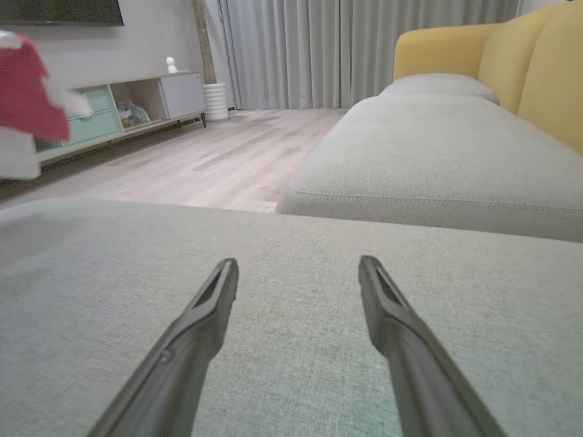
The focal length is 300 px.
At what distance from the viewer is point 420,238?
270 mm

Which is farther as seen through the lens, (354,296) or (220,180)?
(220,180)

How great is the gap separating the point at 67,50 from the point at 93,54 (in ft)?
0.625

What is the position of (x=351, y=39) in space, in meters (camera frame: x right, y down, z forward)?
(0.618, -1.831, 3.173)

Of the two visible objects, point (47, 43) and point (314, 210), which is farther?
point (47, 43)

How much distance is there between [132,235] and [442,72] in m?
2.603

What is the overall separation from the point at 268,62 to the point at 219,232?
3.756 meters

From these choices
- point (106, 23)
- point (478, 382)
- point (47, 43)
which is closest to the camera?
point (478, 382)

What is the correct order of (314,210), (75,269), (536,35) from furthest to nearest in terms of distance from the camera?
(536,35)
(314,210)
(75,269)

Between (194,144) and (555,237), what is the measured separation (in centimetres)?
237.8

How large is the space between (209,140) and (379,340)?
2.578 m

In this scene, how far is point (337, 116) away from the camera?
118.34 inches

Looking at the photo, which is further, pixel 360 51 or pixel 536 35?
pixel 360 51

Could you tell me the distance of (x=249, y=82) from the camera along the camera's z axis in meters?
3.762

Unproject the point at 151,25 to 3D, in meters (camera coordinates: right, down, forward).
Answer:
(-1.221, -1.681, 2.700)

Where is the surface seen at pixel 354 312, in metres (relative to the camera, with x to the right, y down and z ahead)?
(0.039, 0.058, 0.181)

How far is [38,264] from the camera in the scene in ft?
0.876

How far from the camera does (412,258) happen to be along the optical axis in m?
0.235

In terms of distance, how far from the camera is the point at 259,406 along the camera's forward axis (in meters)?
0.131

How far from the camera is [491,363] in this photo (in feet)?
0.468

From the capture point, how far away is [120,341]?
0.572 feet

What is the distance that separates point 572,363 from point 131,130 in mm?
2592

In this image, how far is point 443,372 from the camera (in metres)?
0.059
